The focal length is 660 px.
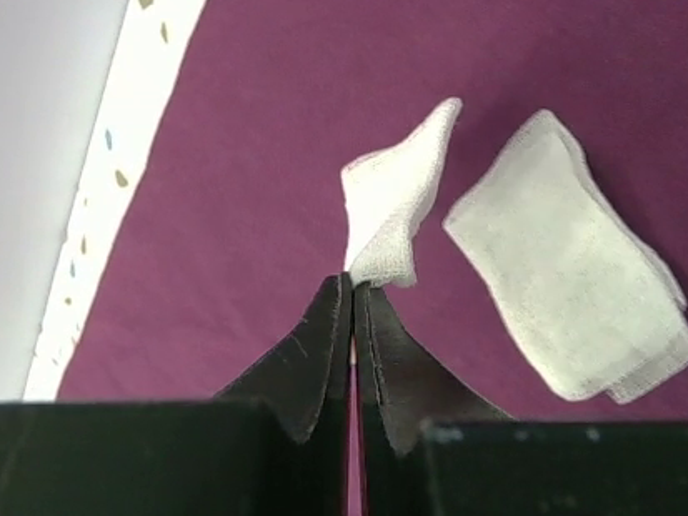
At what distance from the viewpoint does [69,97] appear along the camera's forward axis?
362mm

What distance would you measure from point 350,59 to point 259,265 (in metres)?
0.102

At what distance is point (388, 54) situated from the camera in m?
0.210

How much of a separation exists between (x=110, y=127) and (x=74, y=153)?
43 millimetres

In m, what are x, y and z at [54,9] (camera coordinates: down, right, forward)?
(-0.122, -0.142, 0.314)

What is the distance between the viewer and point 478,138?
191 millimetres

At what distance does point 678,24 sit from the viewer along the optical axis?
14.5cm

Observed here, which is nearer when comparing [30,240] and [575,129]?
[575,129]

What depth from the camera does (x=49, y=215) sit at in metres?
0.432

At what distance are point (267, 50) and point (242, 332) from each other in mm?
126

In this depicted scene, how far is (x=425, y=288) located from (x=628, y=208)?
74 mm

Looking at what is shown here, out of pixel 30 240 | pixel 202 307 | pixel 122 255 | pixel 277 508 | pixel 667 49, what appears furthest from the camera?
pixel 30 240

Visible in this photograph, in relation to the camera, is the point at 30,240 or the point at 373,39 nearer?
the point at 373,39

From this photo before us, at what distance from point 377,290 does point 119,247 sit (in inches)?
11.15

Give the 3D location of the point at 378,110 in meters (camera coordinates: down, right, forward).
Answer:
(-0.050, 0.012, 0.218)

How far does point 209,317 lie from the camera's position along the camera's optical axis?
32.3 centimetres

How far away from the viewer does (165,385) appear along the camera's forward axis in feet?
1.214

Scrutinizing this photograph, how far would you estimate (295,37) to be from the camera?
0.241 m

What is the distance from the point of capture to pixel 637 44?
0.153 metres

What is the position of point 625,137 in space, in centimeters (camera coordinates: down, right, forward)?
(-3.0, 7.0, 15.9)

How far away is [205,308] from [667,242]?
0.224 meters

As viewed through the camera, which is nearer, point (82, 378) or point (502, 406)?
point (502, 406)

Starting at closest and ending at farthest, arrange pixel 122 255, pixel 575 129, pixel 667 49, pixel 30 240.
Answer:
pixel 667 49
pixel 575 129
pixel 122 255
pixel 30 240
